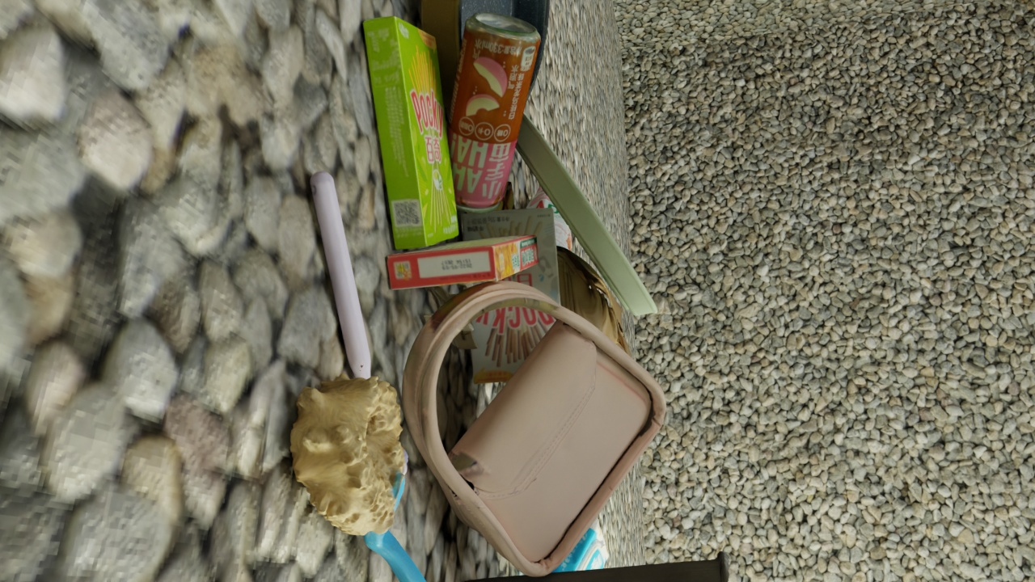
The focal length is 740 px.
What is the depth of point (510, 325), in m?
0.67
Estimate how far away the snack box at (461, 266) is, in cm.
57.1
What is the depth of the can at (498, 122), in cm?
58.7
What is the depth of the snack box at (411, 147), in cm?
54.3
